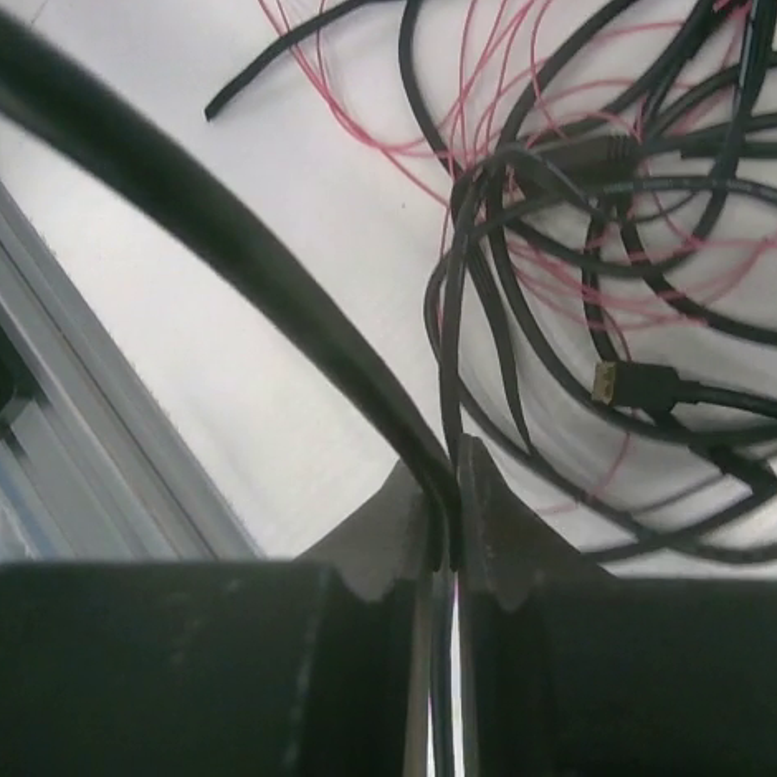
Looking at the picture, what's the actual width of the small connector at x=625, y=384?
1.4 cm.
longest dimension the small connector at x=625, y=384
2.7 cm.
